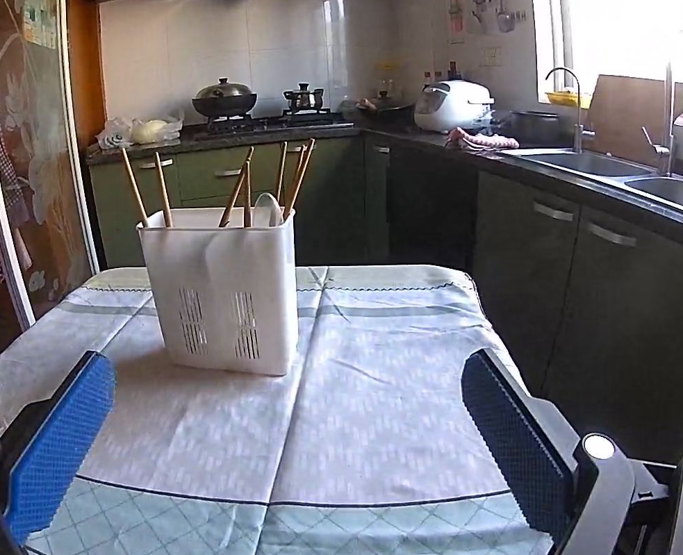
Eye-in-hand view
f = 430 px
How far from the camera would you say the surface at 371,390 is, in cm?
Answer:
40.0 centimeters.
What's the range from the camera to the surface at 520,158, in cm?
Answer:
108.1 centimeters.
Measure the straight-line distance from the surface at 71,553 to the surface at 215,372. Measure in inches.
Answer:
9.5 inches.
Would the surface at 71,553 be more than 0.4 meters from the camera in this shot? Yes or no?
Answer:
No.
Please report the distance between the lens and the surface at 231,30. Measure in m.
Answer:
2.020 meters.
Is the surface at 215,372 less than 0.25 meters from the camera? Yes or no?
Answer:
No.
